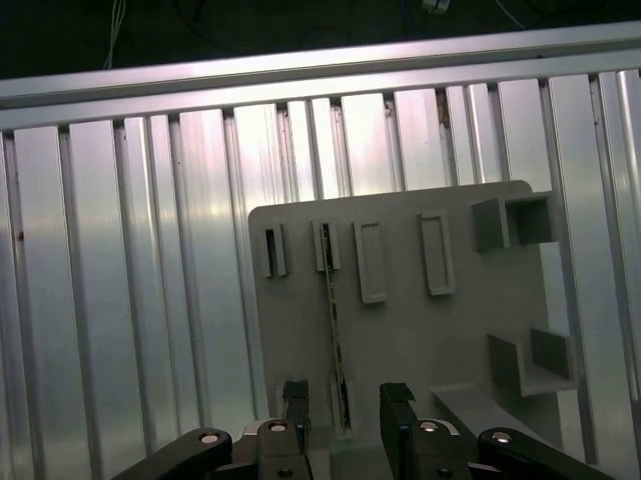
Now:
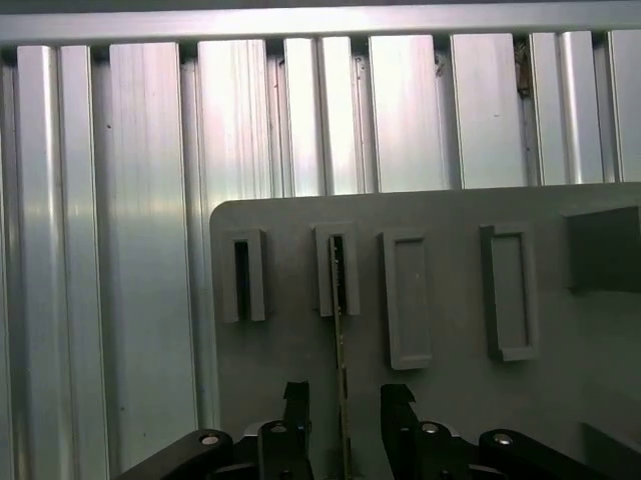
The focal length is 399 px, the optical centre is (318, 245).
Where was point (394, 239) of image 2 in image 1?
[360, 224]
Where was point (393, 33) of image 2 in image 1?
[356, 93]
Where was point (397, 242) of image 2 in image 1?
[362, 226]
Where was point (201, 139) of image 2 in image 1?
[239, 168]
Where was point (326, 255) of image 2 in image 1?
[319, 235]
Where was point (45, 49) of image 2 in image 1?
[141, 119]
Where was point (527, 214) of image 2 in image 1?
[446, 204]
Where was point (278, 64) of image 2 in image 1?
[284, 116]
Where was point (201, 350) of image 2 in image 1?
[247, 299]
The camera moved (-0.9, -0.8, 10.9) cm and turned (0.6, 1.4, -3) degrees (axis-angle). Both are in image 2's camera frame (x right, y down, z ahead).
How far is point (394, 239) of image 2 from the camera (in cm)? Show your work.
In image 1: (360, 224)
Lens distortion: small
Without the rotation = (360, 224) rotated by (-0.6, -1.4, 3) degrees = (351, 230)
Shift in x = 351 - 394 = -43 px
Pixels from centre = 351 - 318 = 33 px
Depth = (focal length * move right - pixels from centre * move ahead) / shift = (399 * (-0.9) - 33 * 10.9) / (-43) = (-359.1 - 359.7) / (-43) = -718.8 / (-43) = 16.7 cm
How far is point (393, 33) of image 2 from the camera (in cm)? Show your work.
In image 1: (356, 93)
Lens distortion: small
Without the rotation = (356, 93) rotated by (-0.6, -1.4, 3) degrees = (354, 100)
Shift in y = 100 - 33 = 67 px
Pixels from centre = 100 - 245 = -145 px
Depth = (focal length * move down - pixels from centre * move ahead) / shift = (399 * (-0.8) - (-145) * 10.9) / 67 = (-319.2 - (-1580.5)) / 67 = 1261.3 / 67 = 18.8 cm
